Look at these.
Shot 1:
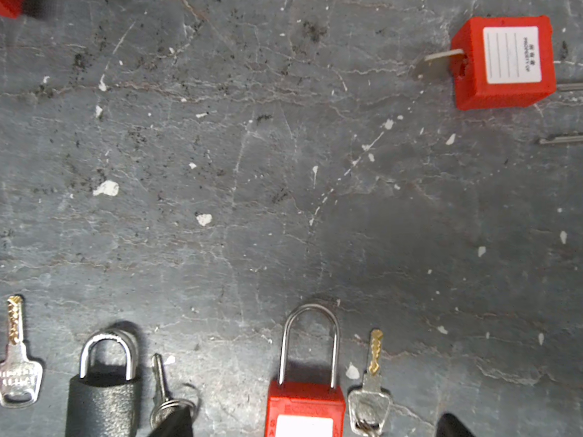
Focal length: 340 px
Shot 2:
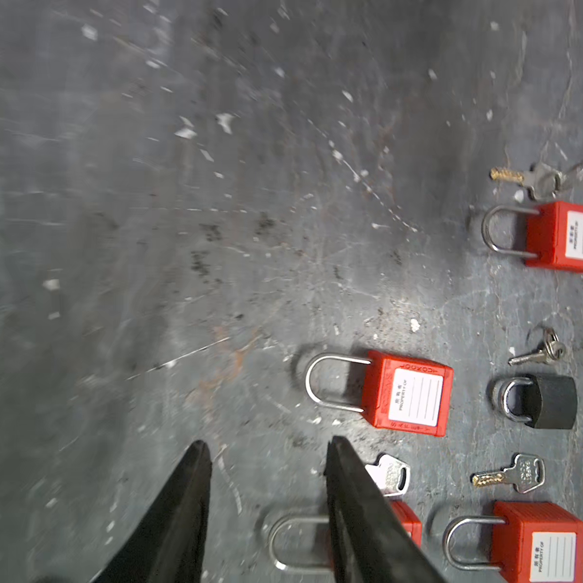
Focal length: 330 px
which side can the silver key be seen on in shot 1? left
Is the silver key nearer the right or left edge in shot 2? right
